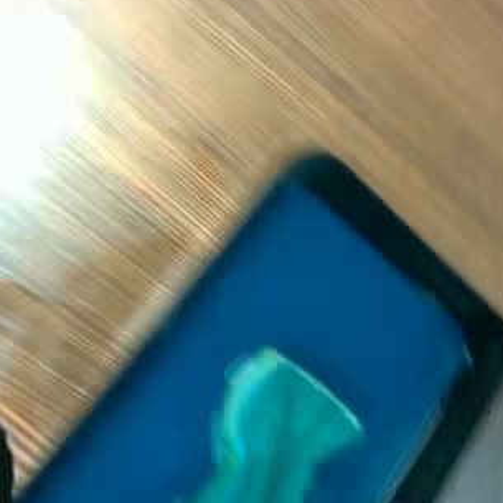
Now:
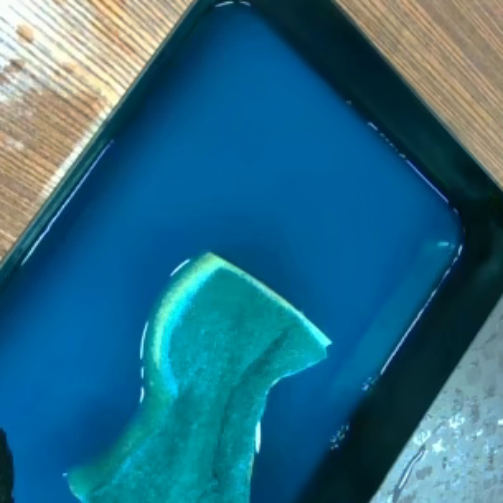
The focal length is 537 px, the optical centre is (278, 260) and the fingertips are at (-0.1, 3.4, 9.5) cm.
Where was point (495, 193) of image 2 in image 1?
[483, 308]
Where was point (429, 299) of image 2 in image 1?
[445, 397]
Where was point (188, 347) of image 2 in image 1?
[254, 419]
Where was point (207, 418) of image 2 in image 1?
[266, 478]
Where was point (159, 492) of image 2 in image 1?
out of view
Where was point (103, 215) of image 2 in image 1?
[198, 323]
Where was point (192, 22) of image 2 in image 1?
[263, 191]
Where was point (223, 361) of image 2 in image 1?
[278, 430]
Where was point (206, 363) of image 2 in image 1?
[266, 431]
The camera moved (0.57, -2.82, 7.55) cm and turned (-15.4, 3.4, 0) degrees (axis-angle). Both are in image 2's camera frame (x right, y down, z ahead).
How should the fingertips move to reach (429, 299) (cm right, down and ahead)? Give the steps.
Same point in image 1: (445, 397)
Lens distortion: small
With the camera's turn undone = (445, 397) rotated by (15.4, -3.4, 0) degrees = (406, 249)
Disparity in y = 249 - 299 = -50 px
Pixels from centre = 249 - 260 = -11 px
Depth = (focal length * move down - pixels from centre * move ahead) / disparity = (537 * (-2.82) - (-11) * 7.55) / (-50) = (-1514.34 - (-83.05)) / (-50) = -1431.29 / (-50) = 28.6 cm
Right of the camera = (x - centre x) * depth / focal length = (429 - 278) * 28.6 / 537 = 8.0 cm
Down from the camera = (y - centre y) * depth / focal length = (299 - 260) * 28.6 / 537 = 2.1 cm
From the fingertips = (right, down, depth) - fingertips = (8.0, 2.1, 28.6) - (-0.1, 3.4, 9.5) = (8.1, -1.3, 19.1) cm
Would the fingertips close on that exact spot? no
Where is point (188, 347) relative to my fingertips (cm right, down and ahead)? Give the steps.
Same point in image 1: (254, 419)
Lens distortion: small
With the camera's turn undone = (254, 419) rotated by (15.4, -3.4, 0) degrees = (223, 271)
Disparity in y = 271 - 347 = -76 px
Pixels from centre = 271 - 260 = 11 px
Depth = (focal length * move down - pixels from centre * move ahead) / disparity = (537 * (-2.82) - 11 * 7.55) / (-76) = (-1514.34 - 83.05) / (-76) = -1597.39 / (-76) = 21.0 cm
Right of the camera = (x - centre x) * depth / focal length = (188 - 278) * 21.0 / 537 = -3.5 cm
Down from the camera = (y - centre y) * depth / focal length = (347 - 260) * 21.0 / 537 = 3.4 cm
From the fingertips = (right, down, depth) - fingertips = (-3.5, 3.4, 21.0) - (-0.1, 3.4, 9.5) = (-3.4, 0.0, 11.5) cm
Would the fingertips close on that exact spot? no
